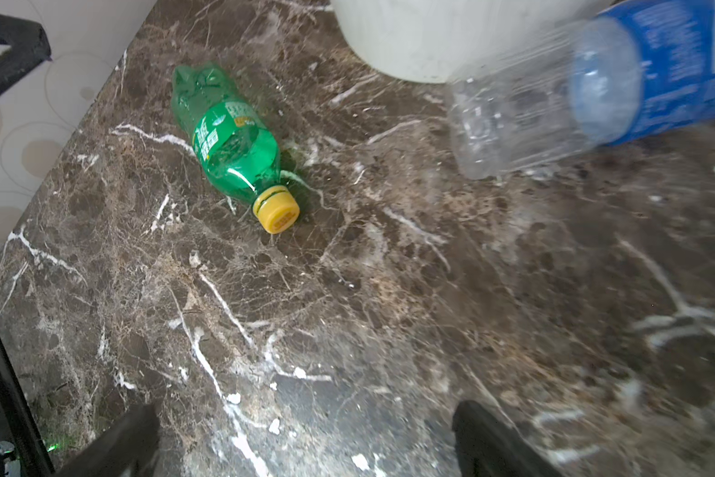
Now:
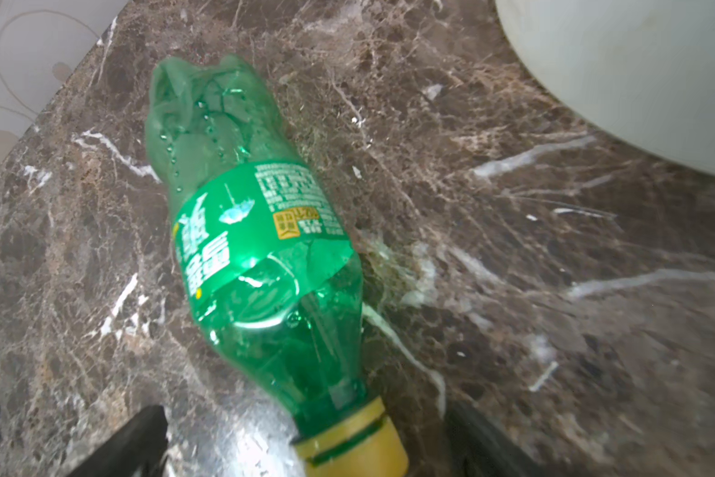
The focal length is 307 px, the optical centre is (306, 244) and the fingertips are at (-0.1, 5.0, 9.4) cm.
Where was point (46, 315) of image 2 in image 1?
[113, 233]
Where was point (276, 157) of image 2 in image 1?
[233, 99]
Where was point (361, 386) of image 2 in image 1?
[276, 180]
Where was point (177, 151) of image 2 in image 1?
[189, 106]
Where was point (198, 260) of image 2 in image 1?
[206, 143]
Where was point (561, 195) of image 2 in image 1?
[366, 103]
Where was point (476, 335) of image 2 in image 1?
[334, 169]
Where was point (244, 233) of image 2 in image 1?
[222, 127]
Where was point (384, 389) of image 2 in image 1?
[298, 203]
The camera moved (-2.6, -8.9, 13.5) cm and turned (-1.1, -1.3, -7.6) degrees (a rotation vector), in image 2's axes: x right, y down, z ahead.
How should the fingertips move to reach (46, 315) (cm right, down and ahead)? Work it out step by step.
In image 1: (113, 233)
Lens distortion: small
Without the rotation = (113, 233) rotated by (1.1, 1.3, 7.6) degrees = (126, 203)
Disparity in y = 203 - 315 = -112 px
Pixels from centre = 203 - 244 = -41 px
Depth = (focal length * move down - pixels from centre * move ahead) / disparity = (307 * (-8.9) - (-41) * 13.5) / (-112) = (-2732.3 - (-553.5)) / (-112) = -2178.8 / (-112) = 19.5 cm
Right of the camera ≈ -16.6 cm
Down from the camera ≈ 4.3 cm
From the fingertips = (right, down, depth) - fingertips = (-16.6, 4.3, 19.5) - (-0.1, 5.0, 9.4) = (-16.5, -0.7, 10.1) cm
Would closing now pinch that exact spot? no
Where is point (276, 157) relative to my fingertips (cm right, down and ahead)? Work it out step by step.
In image 1: (233, 99)
Lens distortion: small, but non-square pixels can throw off triangulation
Depth ≈ 10.6 cm
Right of the camera ≈ -1.0 cm
Down from the camera ≈ -2.8 cm
From the fingertips = (right, down, depth) - fingertips = (-1.0, -2.8, 10.6) - (-0.1, 5.0, 9.4) = (-0.9, -7.8, 1.2) cm
Would closing now pinch that exact spot? no
